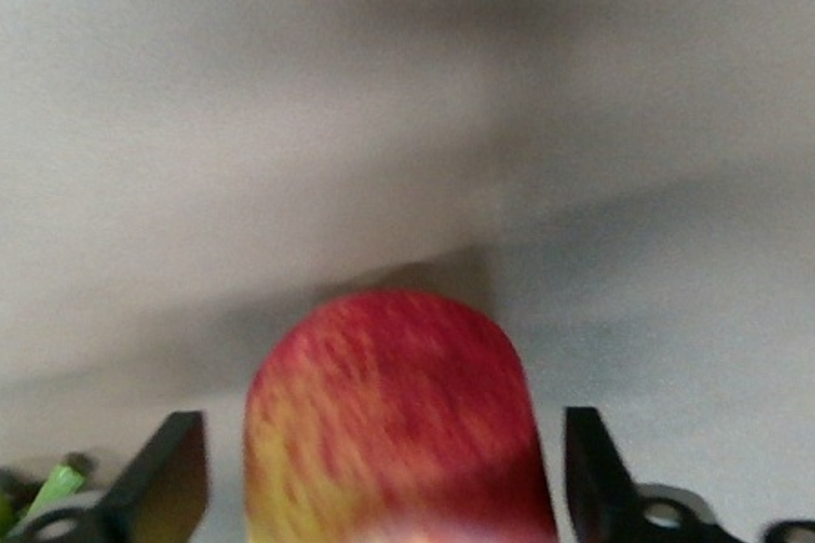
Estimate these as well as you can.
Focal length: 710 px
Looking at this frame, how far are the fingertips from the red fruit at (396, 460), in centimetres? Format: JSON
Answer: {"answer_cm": 4.0}
